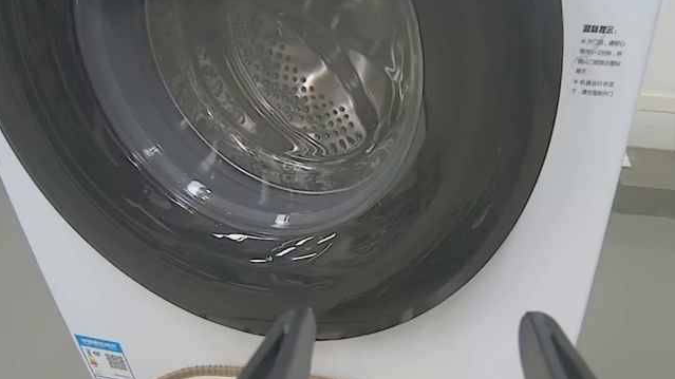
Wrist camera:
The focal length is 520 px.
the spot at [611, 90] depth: 34.2 centimetres
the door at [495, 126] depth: 34.2 centimetres
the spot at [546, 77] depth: 31.6 centimetres
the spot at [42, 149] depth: 48.2 centimetres
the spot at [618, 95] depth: 34.3 centimetres
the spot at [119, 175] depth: 48.3 centimetres
